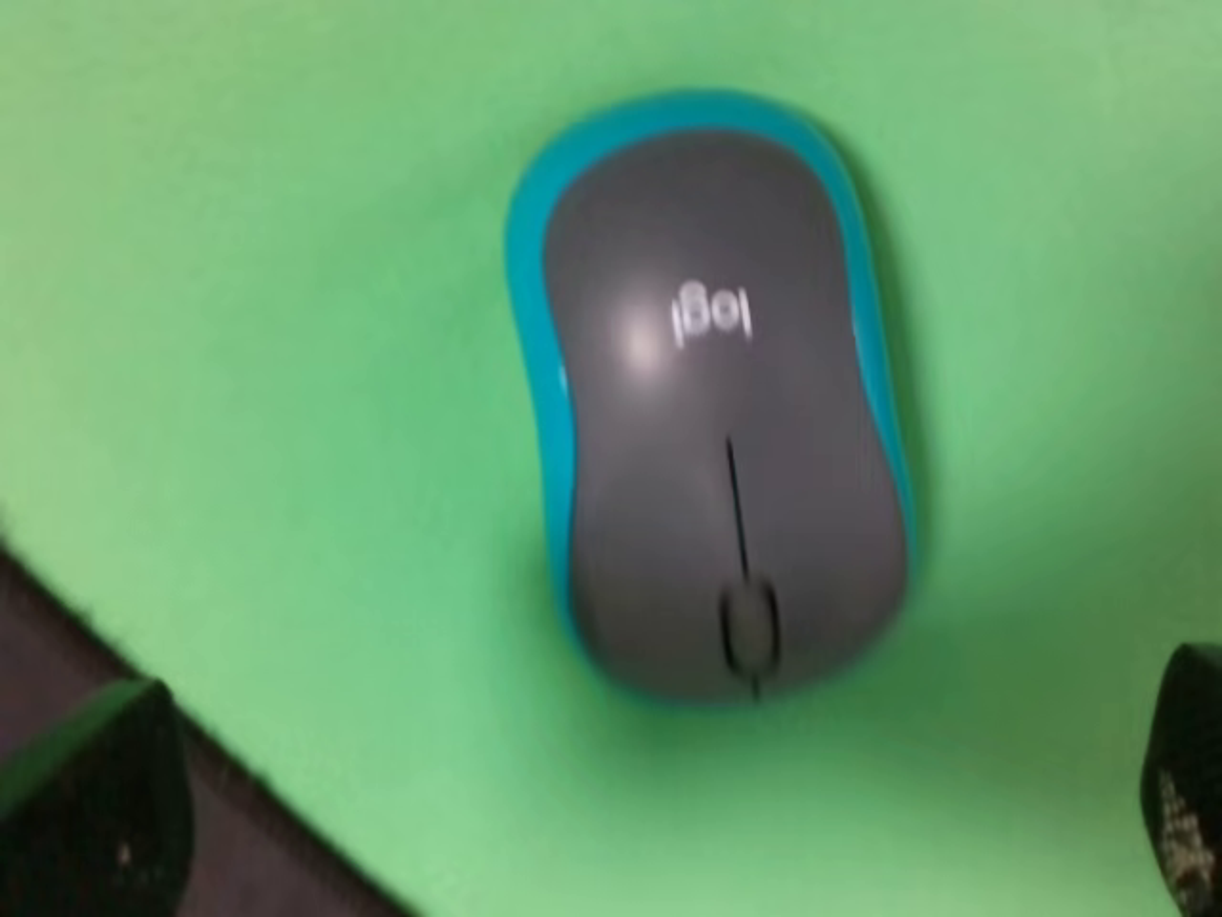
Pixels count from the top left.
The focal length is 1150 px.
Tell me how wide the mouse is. About 53 mm, judging by the image.
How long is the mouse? I make the mouse about 95 mm.
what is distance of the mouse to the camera Around 164 mm.
